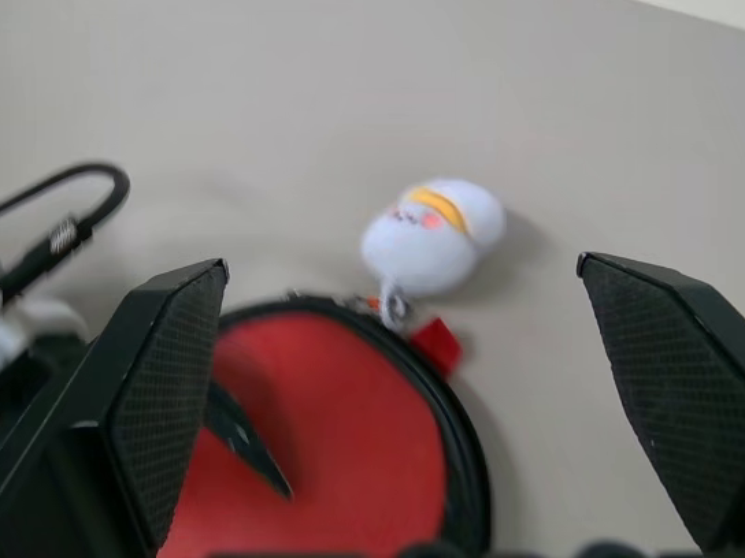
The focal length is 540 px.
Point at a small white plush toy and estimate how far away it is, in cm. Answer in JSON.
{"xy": [430, 240], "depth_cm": 24.3}
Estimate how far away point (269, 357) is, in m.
0.244
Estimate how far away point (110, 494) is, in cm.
6.3
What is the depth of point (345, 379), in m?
0.233
